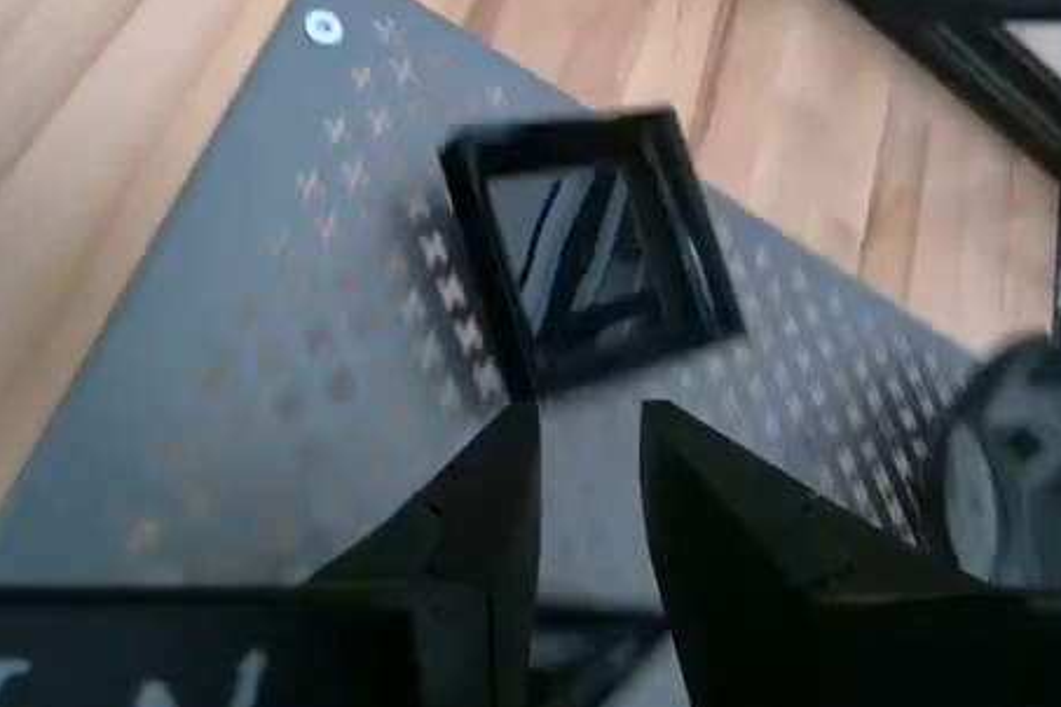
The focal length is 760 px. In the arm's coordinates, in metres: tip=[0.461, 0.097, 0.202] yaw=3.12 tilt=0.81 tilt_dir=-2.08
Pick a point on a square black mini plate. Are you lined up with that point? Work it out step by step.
Square black mini plate: pixel (591, 258)
Going straight down, the gripper lands at: (312, 528)
Gap right in the picture ~ 0.030 m
Gap up in the picture ~ 0.054 m
Picture right, in the arm's axes = (cos(yaw), sin(yaw)) = (cos(3.12), sin(3.12)) = (-1.000, 0.022)
Picture up, in the arm's axes = (-sin(yaw), cos(yaw)) = (-0.022, -1.000)
Move = gap right * picture right + gap up * picture up = 0.030 * (-1.000, 0.022) + 0.054 * (-0.022, -1.000) = (-0.031, -0.053) m
New position = tip + move = (0.461, 0.097) + (-0.031, -0.053) = (0.430, 0.044) m
Distance to move = sqrt((-0.031)**2 + (-0.053)**2) = 0.061 m
Lined up (within 0.02 m)? 0.061 >= 0.02, so no
